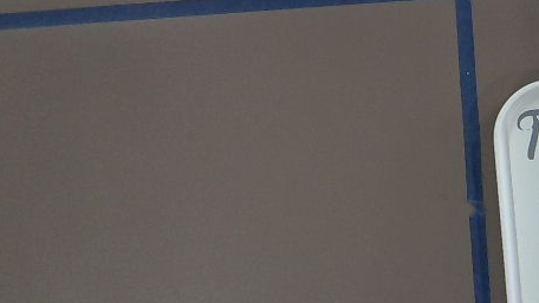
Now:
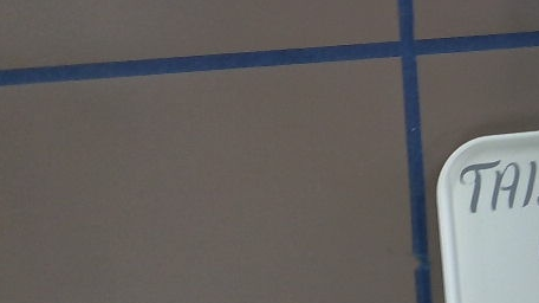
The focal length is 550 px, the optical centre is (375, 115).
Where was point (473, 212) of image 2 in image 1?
[530, 159]
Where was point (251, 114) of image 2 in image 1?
[300, 57]
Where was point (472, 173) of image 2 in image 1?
[529, 118]
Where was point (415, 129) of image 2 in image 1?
[470, 73]
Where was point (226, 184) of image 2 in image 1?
[275, 128]
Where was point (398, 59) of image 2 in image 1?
[452, 0]
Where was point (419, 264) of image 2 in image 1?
[473, 210]
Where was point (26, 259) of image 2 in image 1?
[74, 204]
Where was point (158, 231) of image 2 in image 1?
[207, 176]
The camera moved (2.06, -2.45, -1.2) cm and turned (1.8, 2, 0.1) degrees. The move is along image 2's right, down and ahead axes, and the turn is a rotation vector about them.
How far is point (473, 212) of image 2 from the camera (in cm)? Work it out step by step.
Same point in image 1: (530, 159)
Lens distortion: small
Corrected for the turn = (530, 159) rotated by (-1.8, -2, -0.1) degrees = (510, 176)
Parallax in x = 510 - 473 = 37 px
Pixels from centre = 510 - 375 = 135 px
Depth = (focal length · move right - pixels from centre · move ahead) / parallax = (550 · 2.06 - 135 · (-1.2)) / 37 = (1133 - (-162)) / 37 = 1295 / 37 = 35.0 cm
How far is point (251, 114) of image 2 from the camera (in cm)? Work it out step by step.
Same point in image 1: (300, 57)
Lens distortion: small
Corrected for the turn = (300, 57) rotated by (-1.8, -2, -0.1) degrees = (280, 74)
Parallax in y = 74 - 114 = -40 px
Pixels from centre = 74 - 115 = -41 px
Depth = (focal length · move down - pixels from centre · move ahead) / parallax = (550 · (-2.45) - (-41) · (-1.2)) / (-40) = (-1347.5 - 49.2) / (-40) = -1396.7 / (-40) = 34.9 cm
